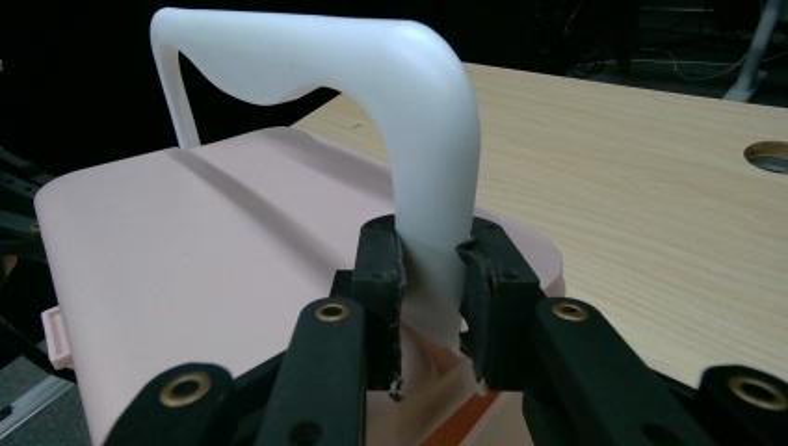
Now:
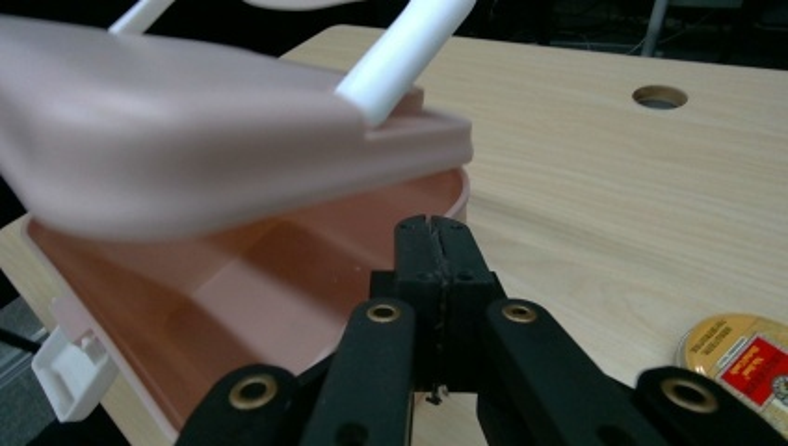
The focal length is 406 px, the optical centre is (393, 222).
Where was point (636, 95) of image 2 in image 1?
[748, 152]
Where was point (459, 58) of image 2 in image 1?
[534, 97]
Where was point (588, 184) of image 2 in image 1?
[687, 264]
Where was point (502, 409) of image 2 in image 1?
on the gripper
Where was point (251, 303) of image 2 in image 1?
hidden
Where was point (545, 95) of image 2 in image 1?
[634, 147]
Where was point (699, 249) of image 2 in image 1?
out of view
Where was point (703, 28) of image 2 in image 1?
out of view
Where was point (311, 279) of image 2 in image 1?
hidden
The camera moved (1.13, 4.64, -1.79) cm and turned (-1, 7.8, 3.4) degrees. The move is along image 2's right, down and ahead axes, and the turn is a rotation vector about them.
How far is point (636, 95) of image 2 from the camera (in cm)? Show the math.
Same point in image 1: (748, 152)
Lens distortion: small
Without the rotation = (748, 152) rotated by (1, -7.8, -3.4) degrees = (657, 134)
Parallax in y = 134 − 95 = 39 px
Pixels from centre = 134 − 222 = -88 px
Depth = (focal length × move down − pixels from centre × move ahead) ÷ parallax = (406 × 4.64 − (-88) × (-1.79)) ÷ 39 = (1883.84 − 157.52) ÷ 39 = 1726.32 ÷ 39 = 44.3 cm
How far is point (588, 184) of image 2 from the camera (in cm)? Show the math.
Same point in image 1: (687, 264)
Lens distortion: small
Without the rotation = (687, 264) rotated by (1, -7.8, -3.4) degrees = (611, 239)
Parallax in y = 239 − 184 = 55 px
Pixels from centre = 239 − 222 = 17 px
Depth = (focal length × move down − pixels from centre × move ahead) ÷ parallax = (406 × 4.64 − 17 × (-1.79)) ÷ 55 = (1883.84 − (-30.43)) ÷ 55 = 1914.27 ÷ 55 = 34.8 cm
